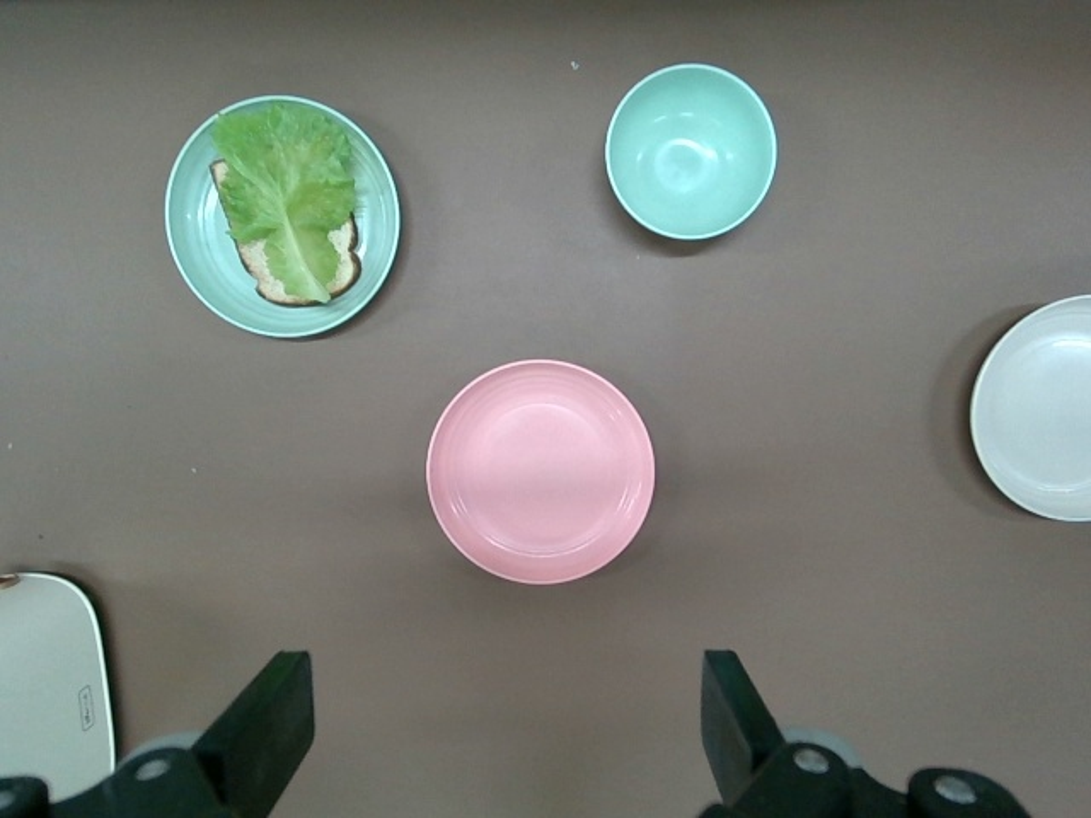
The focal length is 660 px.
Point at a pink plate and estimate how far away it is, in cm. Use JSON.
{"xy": [541, 471], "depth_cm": 59.6}
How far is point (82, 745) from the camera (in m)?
0.580
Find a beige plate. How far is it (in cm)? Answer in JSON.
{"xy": [1035, 406], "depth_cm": 57.8}
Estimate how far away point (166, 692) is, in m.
0.626
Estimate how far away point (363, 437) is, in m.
0.599
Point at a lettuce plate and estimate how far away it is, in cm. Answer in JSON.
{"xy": [282, 217], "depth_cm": 54.8}
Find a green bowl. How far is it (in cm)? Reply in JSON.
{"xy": [691, 150], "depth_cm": 55.6}
